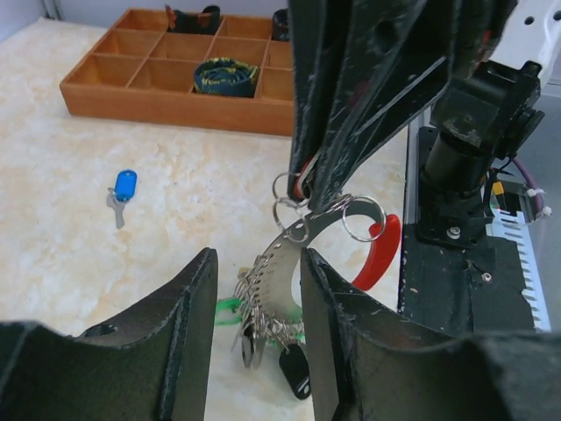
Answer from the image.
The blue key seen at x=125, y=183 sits 32.5 cm from the gripper's fingertips.
